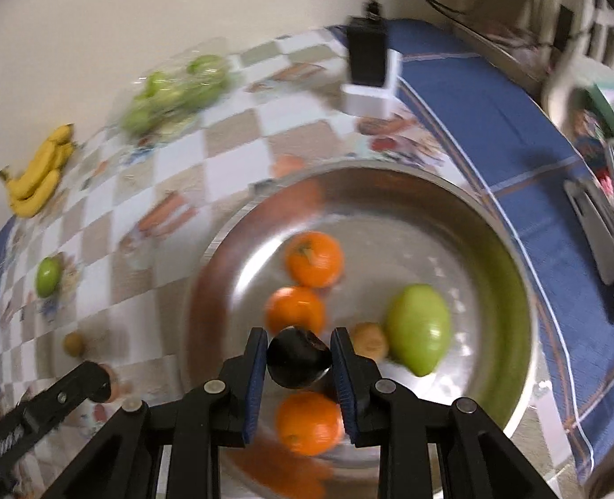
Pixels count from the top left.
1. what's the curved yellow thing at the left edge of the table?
a bunch of bananas
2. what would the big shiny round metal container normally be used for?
It's normally used for holding, mixing or serving food.
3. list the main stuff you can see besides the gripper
metal bowl, assorted fruit, clear plastic bag, checked cloth, blue cloth
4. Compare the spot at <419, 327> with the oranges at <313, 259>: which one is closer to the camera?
the spot at <419, 327>
